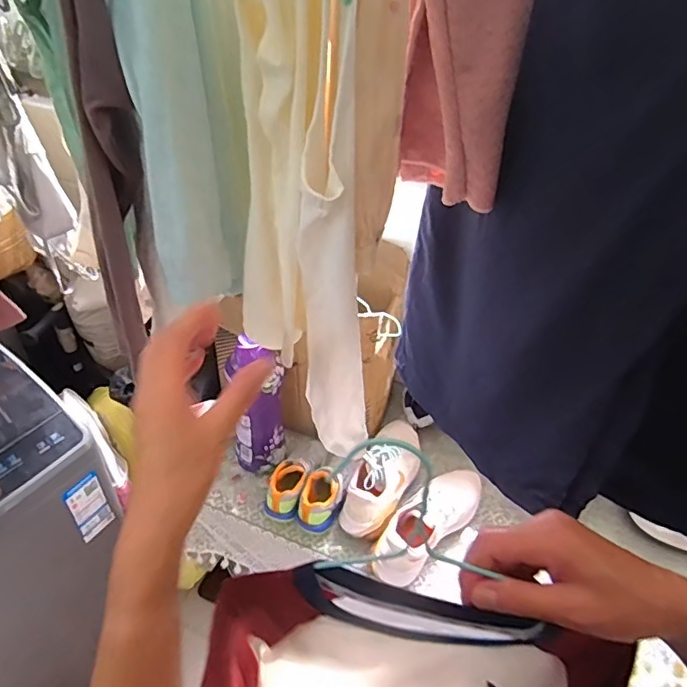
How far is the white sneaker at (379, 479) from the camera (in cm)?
113.6
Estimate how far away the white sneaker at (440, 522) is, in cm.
106.5
